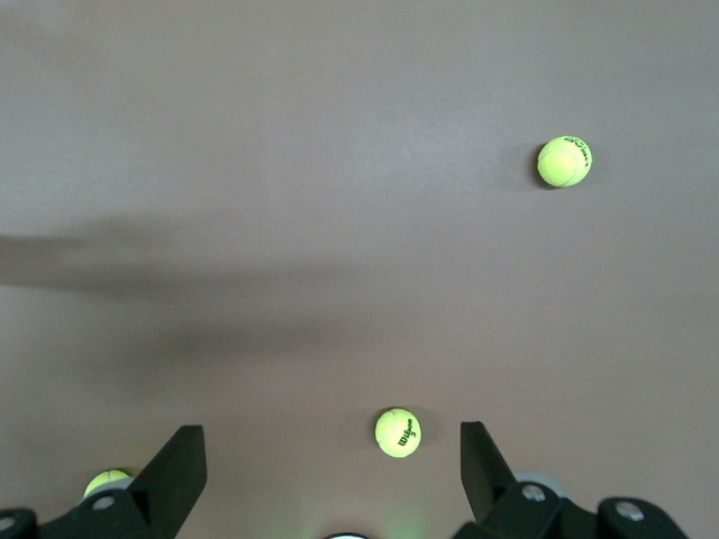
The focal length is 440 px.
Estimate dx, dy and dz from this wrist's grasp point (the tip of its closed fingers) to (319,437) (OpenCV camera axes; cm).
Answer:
(-5.7, 20.6, 52.9)

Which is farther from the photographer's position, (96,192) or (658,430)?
(658,430)

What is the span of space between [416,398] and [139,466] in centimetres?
46.4

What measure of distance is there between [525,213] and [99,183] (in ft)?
2.02

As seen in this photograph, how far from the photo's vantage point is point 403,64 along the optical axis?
23.16 inches

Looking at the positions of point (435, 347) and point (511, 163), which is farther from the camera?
point (435, 347)

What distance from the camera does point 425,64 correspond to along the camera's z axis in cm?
58.8

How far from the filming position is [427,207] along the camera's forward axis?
2.048ft

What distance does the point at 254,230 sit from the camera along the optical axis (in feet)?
2.07

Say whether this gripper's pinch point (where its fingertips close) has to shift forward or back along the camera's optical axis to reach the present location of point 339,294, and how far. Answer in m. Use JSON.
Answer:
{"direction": "forward", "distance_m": 0.485}

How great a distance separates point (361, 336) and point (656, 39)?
0.58 m

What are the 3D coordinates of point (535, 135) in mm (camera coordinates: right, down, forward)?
(242, -190, 605)

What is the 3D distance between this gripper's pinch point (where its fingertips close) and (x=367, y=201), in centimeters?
48.7

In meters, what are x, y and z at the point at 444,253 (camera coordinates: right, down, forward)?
(0.120, -0.026, 0.637)

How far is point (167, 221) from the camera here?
2.067ft

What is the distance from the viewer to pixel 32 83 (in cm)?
59.4

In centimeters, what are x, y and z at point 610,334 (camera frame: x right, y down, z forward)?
(37.8, 9.6, 65.7)

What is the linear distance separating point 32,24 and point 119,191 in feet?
0.79

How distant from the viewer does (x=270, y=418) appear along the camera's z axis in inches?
27.05

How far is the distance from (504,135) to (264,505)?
2.271 feet

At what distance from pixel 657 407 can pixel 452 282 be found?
0.39 meters

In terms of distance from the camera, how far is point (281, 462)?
0.70 meters

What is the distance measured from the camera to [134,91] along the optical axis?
0.60m

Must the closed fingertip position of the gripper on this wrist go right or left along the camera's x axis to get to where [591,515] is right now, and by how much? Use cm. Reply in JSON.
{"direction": "right", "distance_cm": 6.6}

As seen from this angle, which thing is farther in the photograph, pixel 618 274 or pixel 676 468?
pixel 676 468
